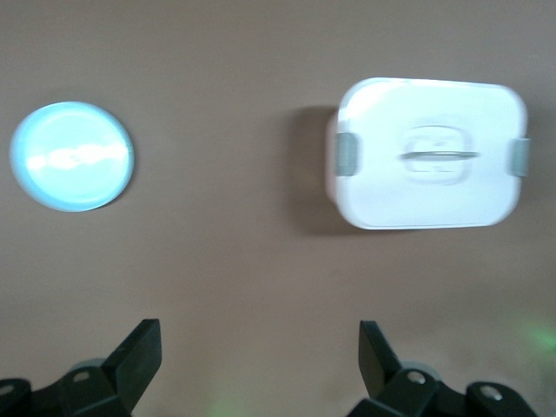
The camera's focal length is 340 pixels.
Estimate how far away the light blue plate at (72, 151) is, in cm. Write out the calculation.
Actual size ≈ 18.7 cm
Opposite edges: (72, 102), (72, 211)
Apparent size = 211 − 102 = 109 px
Distance = focal length × actual size ÷ apparent size = 340 × 18.7 ÷ 109 = 58.3 cm
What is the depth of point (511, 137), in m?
0.566
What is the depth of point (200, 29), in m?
0.596
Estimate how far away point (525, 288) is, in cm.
80.2
